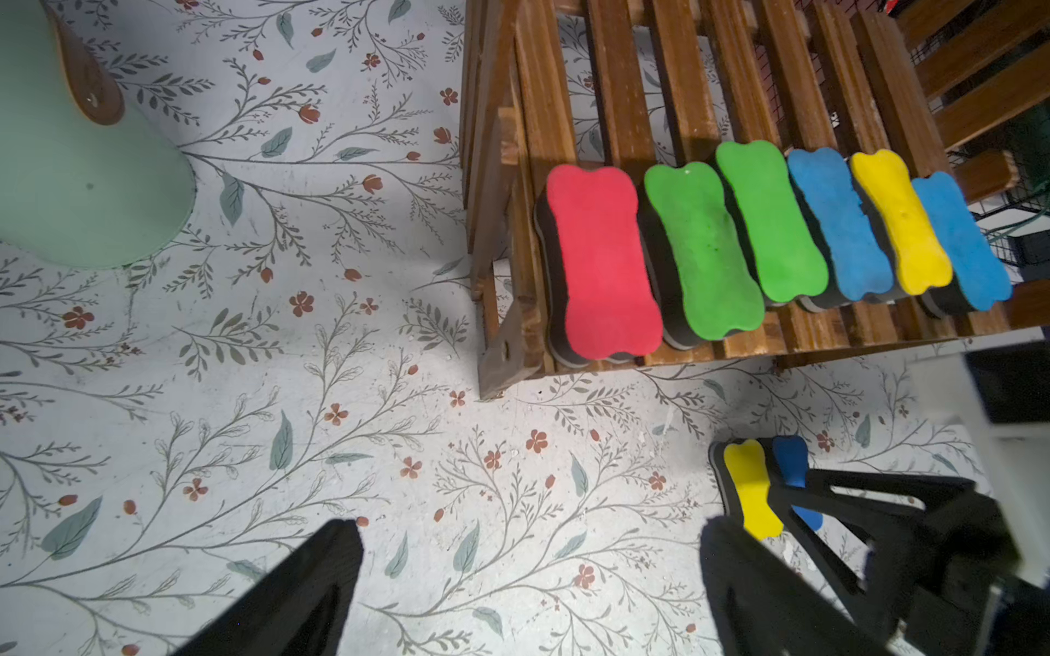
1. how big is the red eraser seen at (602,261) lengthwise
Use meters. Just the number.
0.065
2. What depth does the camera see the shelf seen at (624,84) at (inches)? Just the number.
7.1
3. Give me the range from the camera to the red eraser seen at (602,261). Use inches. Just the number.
5.2
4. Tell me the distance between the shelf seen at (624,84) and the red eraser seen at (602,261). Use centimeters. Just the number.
10.6
